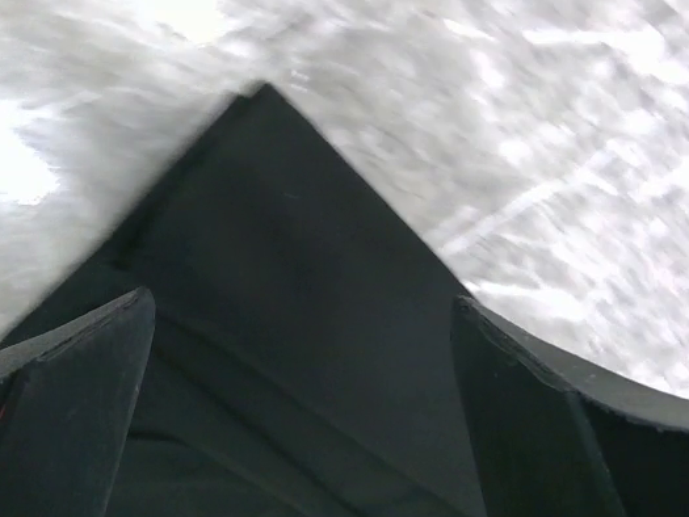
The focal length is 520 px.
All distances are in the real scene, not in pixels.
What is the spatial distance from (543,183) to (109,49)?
218mm

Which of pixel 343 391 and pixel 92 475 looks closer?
pixel 92 475

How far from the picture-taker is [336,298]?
25.3 cm

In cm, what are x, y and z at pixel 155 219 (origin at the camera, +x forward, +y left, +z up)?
(20.8, 7.8, 1.6)

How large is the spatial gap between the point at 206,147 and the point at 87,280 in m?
0.073

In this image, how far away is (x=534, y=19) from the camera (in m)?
0.241

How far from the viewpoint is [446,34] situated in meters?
0.228

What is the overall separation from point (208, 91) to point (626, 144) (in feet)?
0.752

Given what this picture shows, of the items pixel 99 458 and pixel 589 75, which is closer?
pixel 99 458

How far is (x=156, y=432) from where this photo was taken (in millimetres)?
239

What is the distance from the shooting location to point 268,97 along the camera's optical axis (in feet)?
0.682

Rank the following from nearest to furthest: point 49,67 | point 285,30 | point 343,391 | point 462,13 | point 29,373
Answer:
point 29,373, point 49,67, point 285,30, point 462,13, point 343,391

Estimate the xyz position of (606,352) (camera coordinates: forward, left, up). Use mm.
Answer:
(343, -171, -61)

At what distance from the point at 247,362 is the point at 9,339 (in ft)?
0.331

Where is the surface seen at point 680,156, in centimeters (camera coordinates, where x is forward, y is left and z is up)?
(30.8, -19.8, 6.0)

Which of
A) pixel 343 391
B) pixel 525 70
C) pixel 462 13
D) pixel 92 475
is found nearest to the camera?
pixel 92 475

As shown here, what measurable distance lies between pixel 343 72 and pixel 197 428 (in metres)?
0.178

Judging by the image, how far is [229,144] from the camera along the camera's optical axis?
0.208 m

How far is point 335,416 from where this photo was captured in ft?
0.905

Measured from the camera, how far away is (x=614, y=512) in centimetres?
6.8

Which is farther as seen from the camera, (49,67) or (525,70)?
(525,70)

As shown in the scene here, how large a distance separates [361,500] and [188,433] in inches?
4.62

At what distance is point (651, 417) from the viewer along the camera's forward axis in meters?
0.067
